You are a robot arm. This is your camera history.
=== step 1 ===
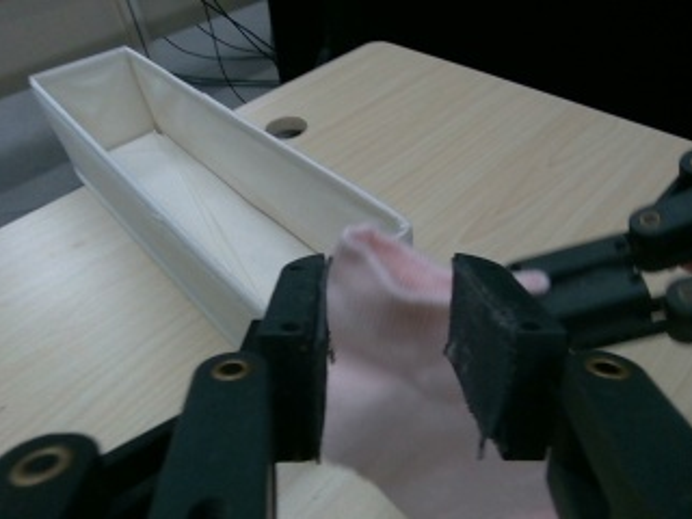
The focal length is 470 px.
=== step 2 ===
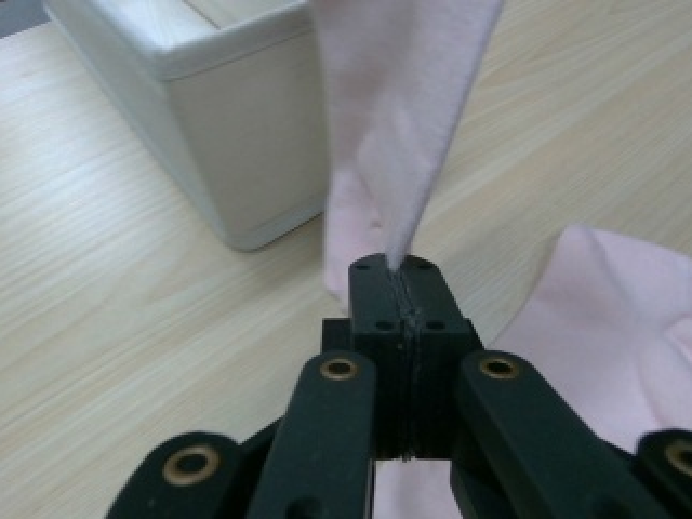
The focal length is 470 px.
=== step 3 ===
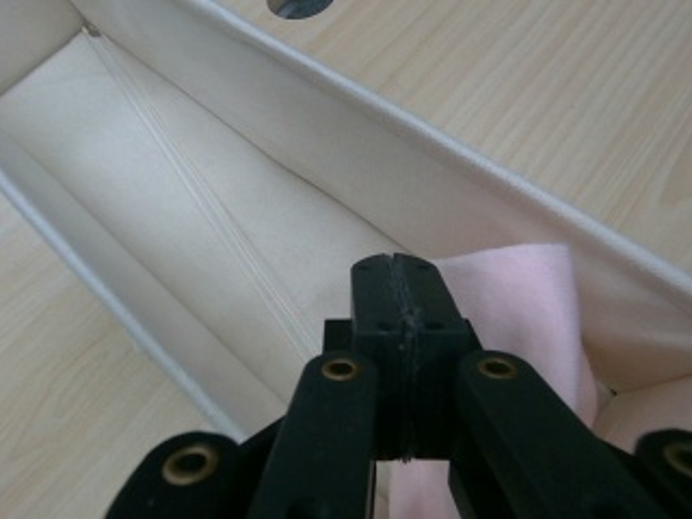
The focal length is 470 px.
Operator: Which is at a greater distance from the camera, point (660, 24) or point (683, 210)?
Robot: point (660, 24)
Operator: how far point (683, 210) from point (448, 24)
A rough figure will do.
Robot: ~7 in
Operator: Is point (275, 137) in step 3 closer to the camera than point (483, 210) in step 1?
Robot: yes
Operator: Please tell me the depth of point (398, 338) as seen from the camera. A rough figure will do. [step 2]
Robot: ~3 in
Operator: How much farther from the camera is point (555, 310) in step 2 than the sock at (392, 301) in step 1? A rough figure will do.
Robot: 3 in
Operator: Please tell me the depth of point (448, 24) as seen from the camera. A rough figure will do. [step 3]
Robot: ~12 in
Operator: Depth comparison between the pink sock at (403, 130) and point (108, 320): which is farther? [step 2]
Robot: point (108, 320)
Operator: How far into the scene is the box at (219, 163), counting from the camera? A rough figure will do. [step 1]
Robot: ~17 in
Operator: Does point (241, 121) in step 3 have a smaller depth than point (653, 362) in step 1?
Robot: yes
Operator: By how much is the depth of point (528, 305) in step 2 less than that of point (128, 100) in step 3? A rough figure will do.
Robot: 3 in
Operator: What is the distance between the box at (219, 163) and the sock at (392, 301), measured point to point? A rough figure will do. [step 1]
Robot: ~14 in
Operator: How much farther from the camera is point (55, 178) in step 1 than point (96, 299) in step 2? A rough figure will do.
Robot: 49 in
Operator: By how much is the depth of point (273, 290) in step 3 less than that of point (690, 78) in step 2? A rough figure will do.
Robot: 3 in
